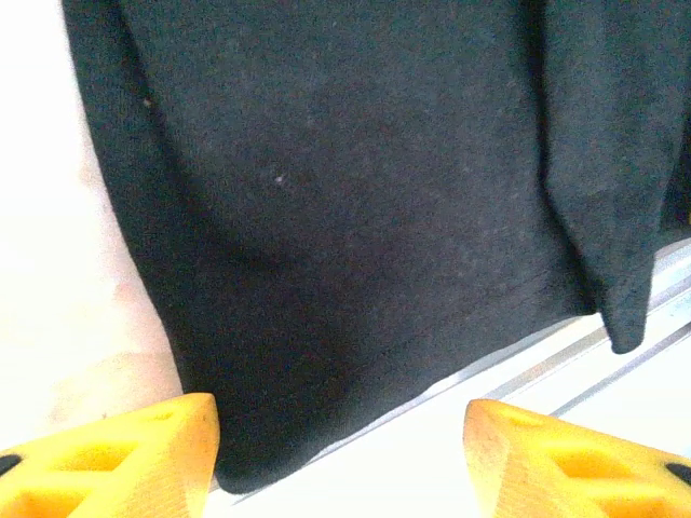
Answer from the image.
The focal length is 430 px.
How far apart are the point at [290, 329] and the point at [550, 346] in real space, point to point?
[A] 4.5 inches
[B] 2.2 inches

A

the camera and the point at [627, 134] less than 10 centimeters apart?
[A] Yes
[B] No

B

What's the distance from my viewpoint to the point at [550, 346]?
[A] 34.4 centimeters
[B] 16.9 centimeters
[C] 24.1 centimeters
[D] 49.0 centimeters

B

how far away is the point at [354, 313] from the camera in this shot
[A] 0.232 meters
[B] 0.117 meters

B

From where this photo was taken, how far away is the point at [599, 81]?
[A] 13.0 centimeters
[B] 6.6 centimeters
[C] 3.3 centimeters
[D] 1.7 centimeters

A

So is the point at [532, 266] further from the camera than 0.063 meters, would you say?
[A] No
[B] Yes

B

